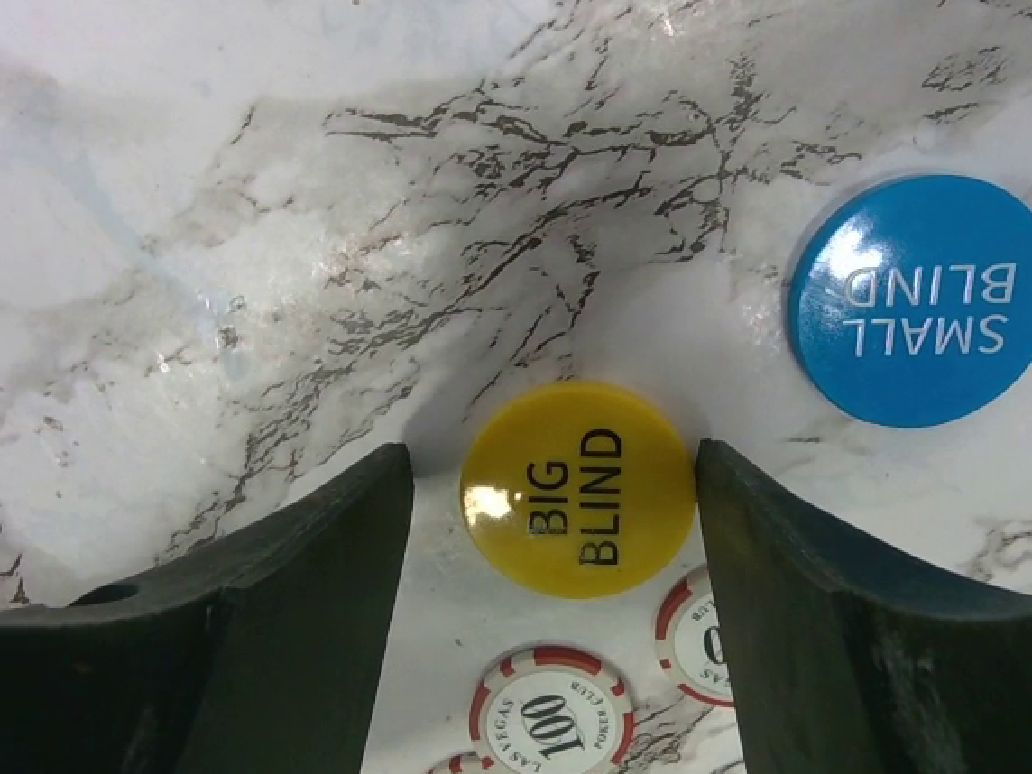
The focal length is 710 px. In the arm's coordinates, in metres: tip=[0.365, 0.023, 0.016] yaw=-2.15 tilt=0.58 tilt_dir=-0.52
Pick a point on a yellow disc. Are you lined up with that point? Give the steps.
Yellow disc: at (580, 498)
Spot straight below the gripper: (553, 460)
Error right in the image ≈ 0.006 m
Error up in the image ≈ -0.007 m
Image right, in the arm's axes = (cos(yaw), sin(yaw)) = (cos(-2.15), sin(-2.15)) = (-0.547, -0.837)
Image up, in the arm's axes = (-sin(yaw), cos(yaw)) = (0.837, -0.547)
Move = error right × image right + error up × image up = 0.006 × (-0.547, -0.837) + (-0.007) × (0.837, -0.547) = (-0.009, -0.001) m
Target = tip + move = (0.365, 0.023) + (-0.009, -0.001) = (0.356, 0.022) m
Length of the move = √((-0.009)² + (-0.001)²) = 0.009 m
Lined up (within 0.02 m)? 0.009 < 0.02, so yes
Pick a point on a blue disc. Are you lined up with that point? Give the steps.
Blue disc: at (924, 291)
Spot straight below the gripper: (553, 460)
Error right in the image ≈ 0.072 m
Error up in the image ≈ 0.035 m
Image right, in the arm's axes = (cos(yaw), sin(yaw)) = (cos(-2.15), sin(-2.15)) = (-0.547, -0.837)
Image up, in the arm's axes = (-sin(yaw), cos(yaw)) = (0.837, -0.547)
Move = error right × image right + error up × image up = 0.072 × (-0.547, -0.837) + 0.035 × (0.837, -0.547) = (-0.010, -0.079) m
Target = tip + move = (0.365, 0.023) + (-0.010, -0.079) = (0.355, -0.056) m
Length of the move = √((-0.010)² + (-0.079)²) = 0.080 m
Lined up (within 0.02 m)? 0.080 ≥ 0.02, so no
